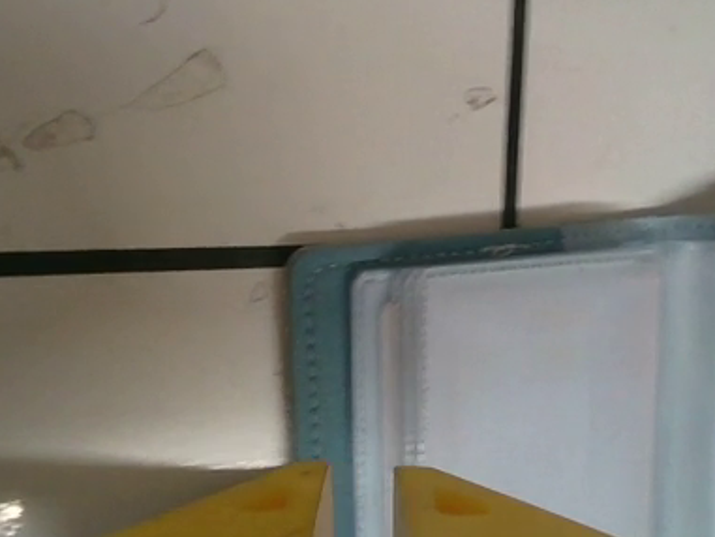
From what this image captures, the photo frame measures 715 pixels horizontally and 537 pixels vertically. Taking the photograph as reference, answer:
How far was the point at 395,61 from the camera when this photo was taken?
0.444ft

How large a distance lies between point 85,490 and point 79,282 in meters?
0.04

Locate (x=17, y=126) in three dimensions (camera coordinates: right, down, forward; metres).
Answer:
(-0.052, -0.022, 0.113)

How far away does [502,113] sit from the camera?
0.478 ft

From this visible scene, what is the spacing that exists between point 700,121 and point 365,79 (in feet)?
0.27

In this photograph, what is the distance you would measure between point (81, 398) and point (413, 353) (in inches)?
2.35

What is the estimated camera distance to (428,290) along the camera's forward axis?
0.14 meters

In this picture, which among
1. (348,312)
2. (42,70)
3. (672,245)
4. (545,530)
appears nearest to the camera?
(545,530)

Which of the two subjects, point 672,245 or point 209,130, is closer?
point 209,130

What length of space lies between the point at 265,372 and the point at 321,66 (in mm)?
56

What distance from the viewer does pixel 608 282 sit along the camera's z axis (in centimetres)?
15.5

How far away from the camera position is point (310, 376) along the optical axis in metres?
0.14

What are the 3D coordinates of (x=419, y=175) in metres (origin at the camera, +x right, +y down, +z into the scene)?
(0.012, -0.018, 0.141)

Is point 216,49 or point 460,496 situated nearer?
point 460,496

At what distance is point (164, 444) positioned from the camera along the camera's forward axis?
0.426ft

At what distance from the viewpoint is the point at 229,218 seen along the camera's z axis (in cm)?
12.8

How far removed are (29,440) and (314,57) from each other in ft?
0.26

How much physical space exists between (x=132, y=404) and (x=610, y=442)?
0.10 meters

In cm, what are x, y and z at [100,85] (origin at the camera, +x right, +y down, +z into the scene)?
(-4.1, -2.9, 11.6)

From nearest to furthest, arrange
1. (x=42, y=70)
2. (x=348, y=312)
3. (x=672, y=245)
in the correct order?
(x=42, y=70) < (x=348, y=312) < (x=672, y=245)

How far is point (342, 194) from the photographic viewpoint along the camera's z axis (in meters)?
0.14

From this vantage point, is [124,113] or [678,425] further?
[678,425]

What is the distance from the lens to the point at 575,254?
153mm
